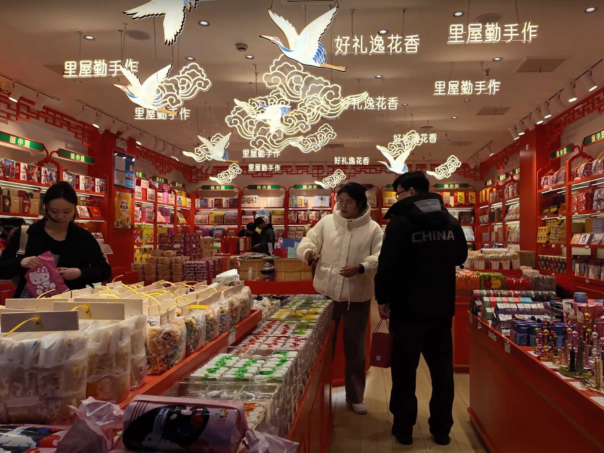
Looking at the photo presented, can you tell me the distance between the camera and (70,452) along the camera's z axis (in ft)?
3.03

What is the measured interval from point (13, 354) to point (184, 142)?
10.1 metres

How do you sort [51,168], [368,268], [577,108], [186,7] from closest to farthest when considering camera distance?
[186,7]
[368,268]
[577,108]
[51,168]

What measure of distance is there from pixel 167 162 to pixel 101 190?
3.70 m

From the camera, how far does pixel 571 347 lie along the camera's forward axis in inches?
76.4

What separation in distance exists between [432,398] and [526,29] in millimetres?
2744

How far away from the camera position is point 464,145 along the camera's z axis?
10.3 metres

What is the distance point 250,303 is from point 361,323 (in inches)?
46.0

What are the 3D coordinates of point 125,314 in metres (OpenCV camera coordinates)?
(-0.60, 0.30, 1.59)

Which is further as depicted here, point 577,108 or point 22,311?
point 577,108

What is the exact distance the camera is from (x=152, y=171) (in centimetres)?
1160

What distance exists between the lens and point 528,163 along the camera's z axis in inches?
320

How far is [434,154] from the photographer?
11.5 meters

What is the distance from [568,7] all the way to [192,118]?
6470 millimetres

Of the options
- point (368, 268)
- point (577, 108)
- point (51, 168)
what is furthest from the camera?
point (51, 168)

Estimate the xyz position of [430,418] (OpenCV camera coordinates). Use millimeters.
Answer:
(908, 1360, 3086)

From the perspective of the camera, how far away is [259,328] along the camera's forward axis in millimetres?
2703

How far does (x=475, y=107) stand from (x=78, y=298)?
7.01m

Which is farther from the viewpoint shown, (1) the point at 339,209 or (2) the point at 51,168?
(2) the point at 51,168

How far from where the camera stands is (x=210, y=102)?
24.7 ft

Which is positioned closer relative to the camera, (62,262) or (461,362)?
(62,262)

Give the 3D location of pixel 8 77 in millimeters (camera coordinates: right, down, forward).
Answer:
(-4001, -2048, 6486)

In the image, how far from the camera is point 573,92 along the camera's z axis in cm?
601
